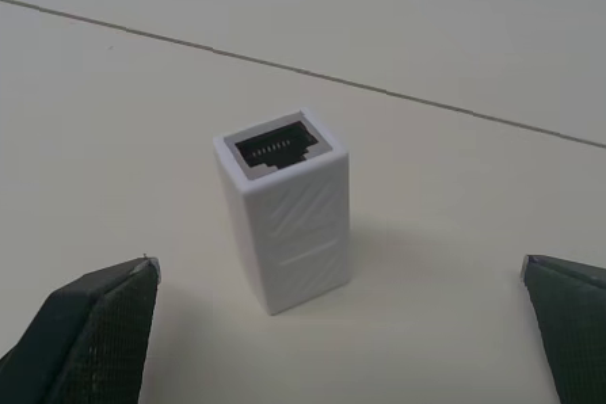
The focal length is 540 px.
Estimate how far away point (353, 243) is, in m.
0.115
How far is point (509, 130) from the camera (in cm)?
14.1
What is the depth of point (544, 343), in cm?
8.8
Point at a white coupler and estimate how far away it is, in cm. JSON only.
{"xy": [284, 221], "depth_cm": 9.1}
